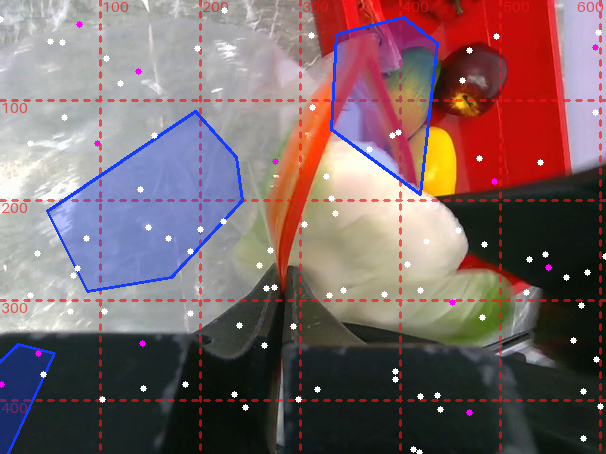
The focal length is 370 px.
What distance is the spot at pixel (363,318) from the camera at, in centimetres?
~15.6 centimetres
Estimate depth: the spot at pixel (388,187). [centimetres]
~15.5 centimetres
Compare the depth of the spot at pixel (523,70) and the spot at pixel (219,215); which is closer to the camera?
the spot at pixel (219,215)
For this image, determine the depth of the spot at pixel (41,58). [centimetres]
~27.8 centimetres
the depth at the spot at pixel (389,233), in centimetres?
~15.4 centimetres
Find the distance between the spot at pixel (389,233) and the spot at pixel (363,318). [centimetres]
~3.8 centimetres
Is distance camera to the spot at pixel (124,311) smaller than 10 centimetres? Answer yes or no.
no
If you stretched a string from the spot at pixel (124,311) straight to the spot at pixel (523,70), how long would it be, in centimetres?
~50.3 centimetres
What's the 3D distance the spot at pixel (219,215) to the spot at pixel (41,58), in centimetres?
~18.1 centimetres
